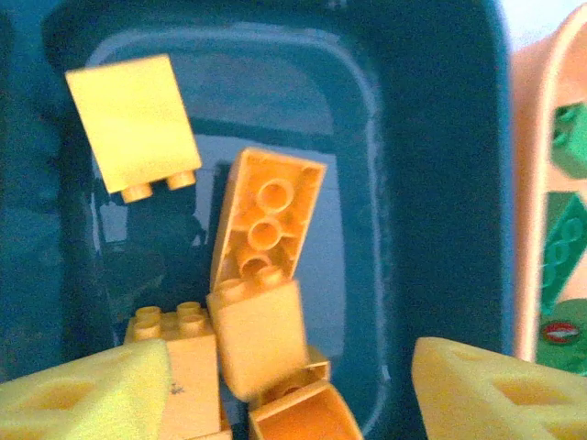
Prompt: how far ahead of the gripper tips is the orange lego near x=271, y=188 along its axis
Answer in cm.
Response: 5.9 cm

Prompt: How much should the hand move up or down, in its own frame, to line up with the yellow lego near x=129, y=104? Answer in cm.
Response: 5.6 cm up

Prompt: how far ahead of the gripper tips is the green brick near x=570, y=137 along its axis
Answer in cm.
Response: 13.7 cm

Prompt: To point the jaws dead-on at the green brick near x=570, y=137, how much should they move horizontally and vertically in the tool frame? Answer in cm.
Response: 16.2 cm right, 2.5 cm up

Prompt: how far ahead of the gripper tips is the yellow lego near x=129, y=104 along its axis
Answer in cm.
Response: 5.0 cm

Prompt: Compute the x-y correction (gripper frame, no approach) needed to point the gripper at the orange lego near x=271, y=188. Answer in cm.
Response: 0.7 cm left, 2.4 cm up

